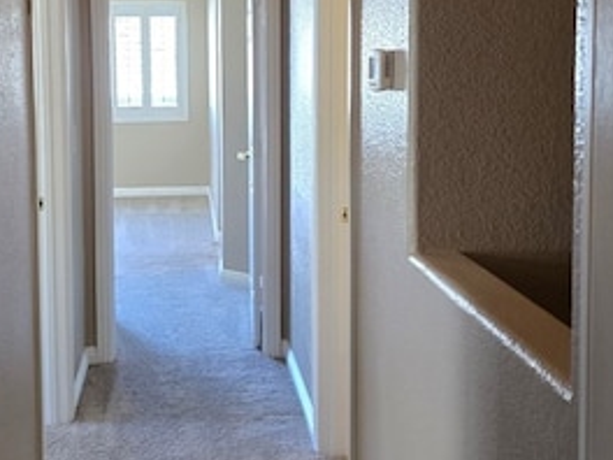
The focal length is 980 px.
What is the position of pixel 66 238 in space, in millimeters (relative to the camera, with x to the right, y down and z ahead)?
(-993, 32, 3981)

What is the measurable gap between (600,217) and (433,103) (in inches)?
41.5

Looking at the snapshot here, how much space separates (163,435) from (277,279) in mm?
1090

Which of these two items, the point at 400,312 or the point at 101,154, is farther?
the point at 101,154

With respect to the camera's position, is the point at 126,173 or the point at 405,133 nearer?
the point at 405,133

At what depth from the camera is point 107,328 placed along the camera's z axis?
4.59m

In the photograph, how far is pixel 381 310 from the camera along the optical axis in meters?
2.45

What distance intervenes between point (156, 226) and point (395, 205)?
6256 millimetres

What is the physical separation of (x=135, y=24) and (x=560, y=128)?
27.3 ft

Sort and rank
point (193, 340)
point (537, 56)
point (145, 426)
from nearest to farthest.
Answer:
point (537, 56) → point (145, 426) → point (193, 340)

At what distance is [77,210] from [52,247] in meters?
0.36

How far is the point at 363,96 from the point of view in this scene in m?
2.64

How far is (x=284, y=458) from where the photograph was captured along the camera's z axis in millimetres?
3623

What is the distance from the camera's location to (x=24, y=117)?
2.79 m

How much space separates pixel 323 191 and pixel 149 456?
116 centimetres

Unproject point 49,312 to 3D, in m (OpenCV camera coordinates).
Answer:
(-1.01, 0.32, 3.81)

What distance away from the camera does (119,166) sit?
10.1m

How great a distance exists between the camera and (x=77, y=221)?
4.24 meters

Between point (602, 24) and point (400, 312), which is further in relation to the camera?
point (400, 312)

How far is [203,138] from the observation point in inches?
398

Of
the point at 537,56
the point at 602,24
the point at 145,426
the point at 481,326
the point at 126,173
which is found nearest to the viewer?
the point at 602,24

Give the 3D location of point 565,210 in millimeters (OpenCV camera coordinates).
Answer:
(547, -46, 2121)

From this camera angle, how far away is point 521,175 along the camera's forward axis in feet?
6.88
